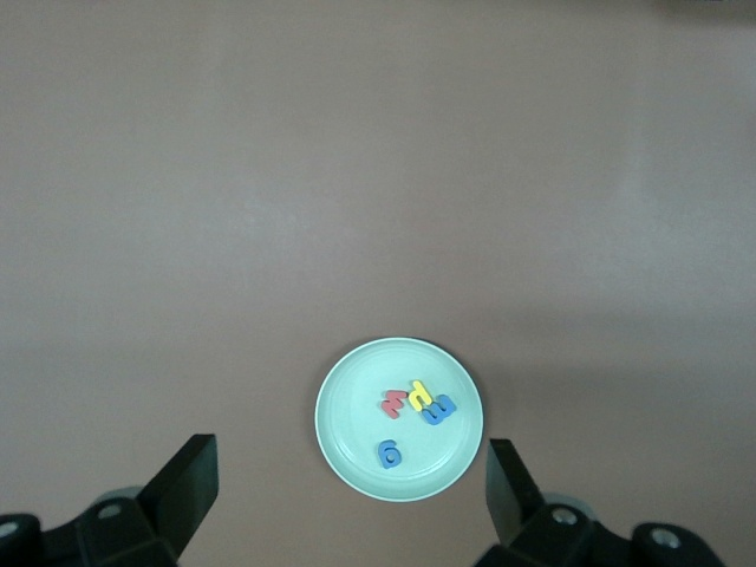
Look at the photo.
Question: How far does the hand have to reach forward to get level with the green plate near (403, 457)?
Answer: Roughly 0.389 metres.

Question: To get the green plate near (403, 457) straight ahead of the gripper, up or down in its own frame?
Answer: Down.

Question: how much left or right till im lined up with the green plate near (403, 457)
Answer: Right: 0.037 metres.

